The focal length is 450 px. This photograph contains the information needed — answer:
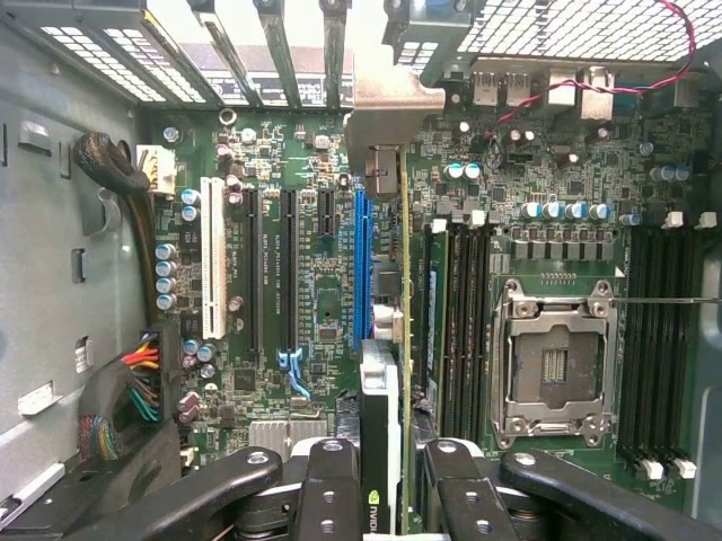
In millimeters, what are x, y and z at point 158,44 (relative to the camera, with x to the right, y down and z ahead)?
(-73, -83, 158)

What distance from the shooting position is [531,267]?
10.21 inches

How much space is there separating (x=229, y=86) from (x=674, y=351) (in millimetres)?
292

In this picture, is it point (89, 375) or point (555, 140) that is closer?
point (89, 375)

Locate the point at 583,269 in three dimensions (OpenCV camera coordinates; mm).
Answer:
(132, -3, 261)

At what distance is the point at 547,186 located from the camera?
0.839 feet

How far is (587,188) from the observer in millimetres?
258

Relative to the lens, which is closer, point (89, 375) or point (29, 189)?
point (29, 189)

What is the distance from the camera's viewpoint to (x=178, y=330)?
0.245m

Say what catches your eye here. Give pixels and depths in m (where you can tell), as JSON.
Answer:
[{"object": "CPU socket", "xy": [553, 361], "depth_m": 0.263}, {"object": "gpu", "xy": [389, 339]}]

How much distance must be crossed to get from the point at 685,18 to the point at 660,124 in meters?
0.132

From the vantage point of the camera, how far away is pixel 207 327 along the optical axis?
0.785 feet

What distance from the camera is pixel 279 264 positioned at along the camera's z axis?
25.1 centimetres

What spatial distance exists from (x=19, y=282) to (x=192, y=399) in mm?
121

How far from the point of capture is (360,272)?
0.817 feet

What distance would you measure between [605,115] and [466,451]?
0.649 ft

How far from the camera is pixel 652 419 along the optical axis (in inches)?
10.58

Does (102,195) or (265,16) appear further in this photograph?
(102,195)
